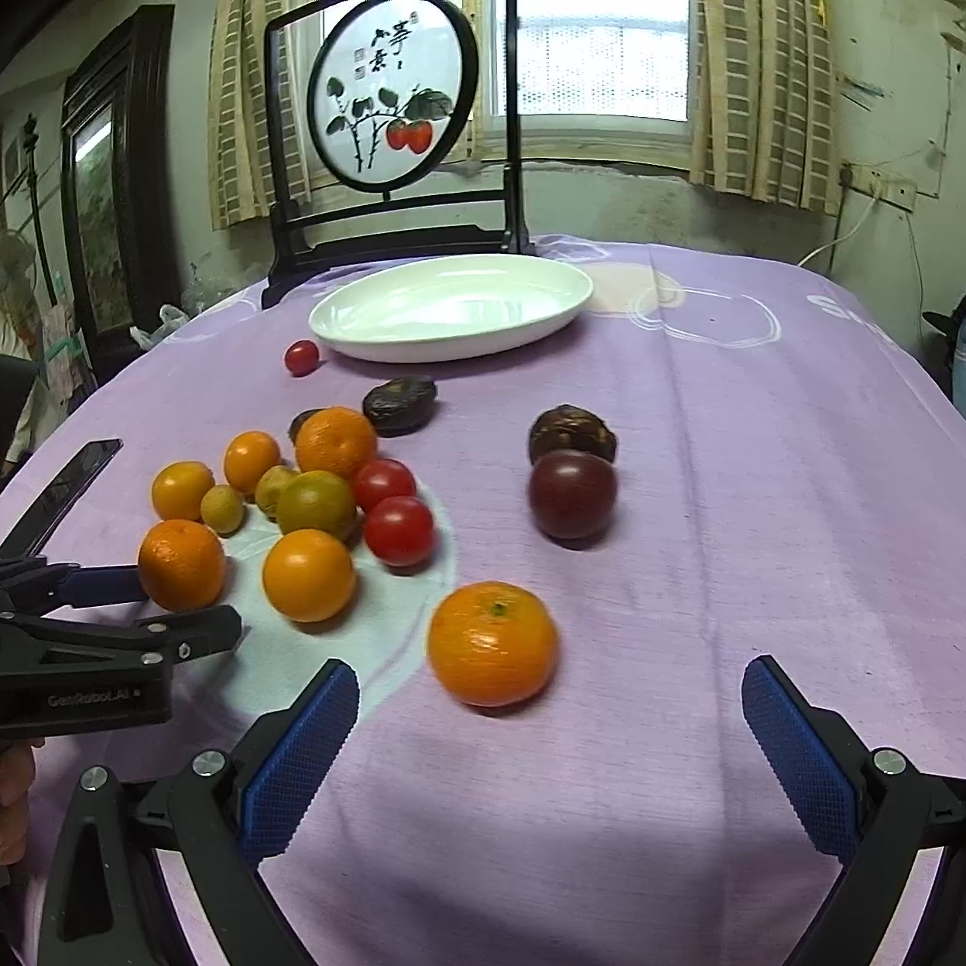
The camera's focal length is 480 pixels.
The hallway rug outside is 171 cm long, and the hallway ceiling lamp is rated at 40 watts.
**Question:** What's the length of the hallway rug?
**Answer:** 171 cm

**Question:** Looking at the picture, what's the actual width of the lone mandarin at (492, 643)? Round it. Don't use digits.
**Answer:** four centimetres

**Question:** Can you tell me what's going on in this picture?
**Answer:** Black gripper jaws with blue pads reach over a cloth-covered table scattered with small round fruits, with a white oval plate and a decorative framed screen near a window, while another gripper comes in from the left.

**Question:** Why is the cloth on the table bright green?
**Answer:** The tablecloth is actually light purple, not bright green.

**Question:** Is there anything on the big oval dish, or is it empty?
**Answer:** It's empty.

